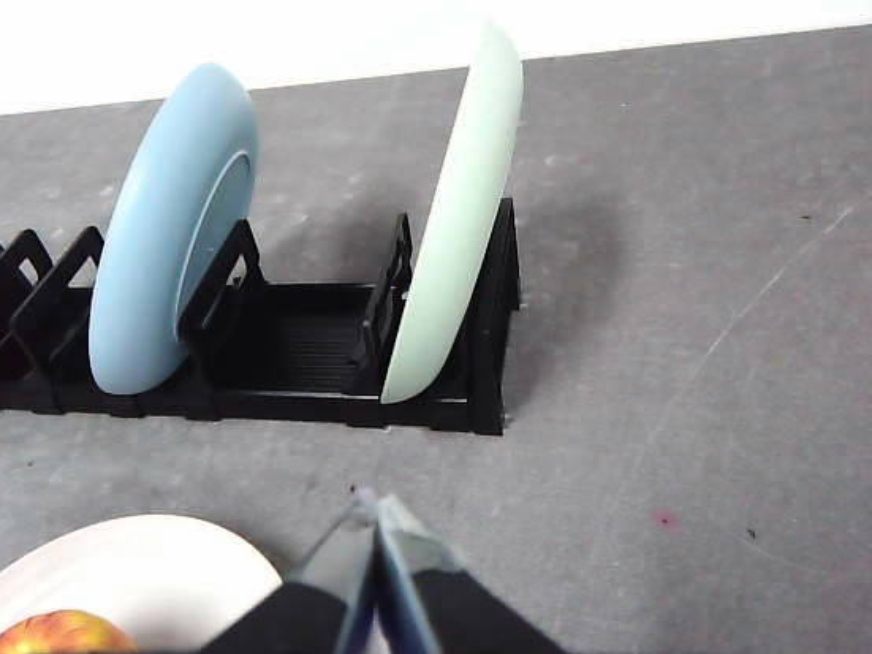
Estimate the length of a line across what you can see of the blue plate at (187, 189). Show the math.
Physical span ≈ 18.0 cm
Opposite edges: (103, 388), (236, 80)
Span in the image = √((236 - 103)² + (388 - 80)²) = 335 px
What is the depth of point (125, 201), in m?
0.323
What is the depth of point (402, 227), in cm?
45.1
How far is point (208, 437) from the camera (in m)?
0.443
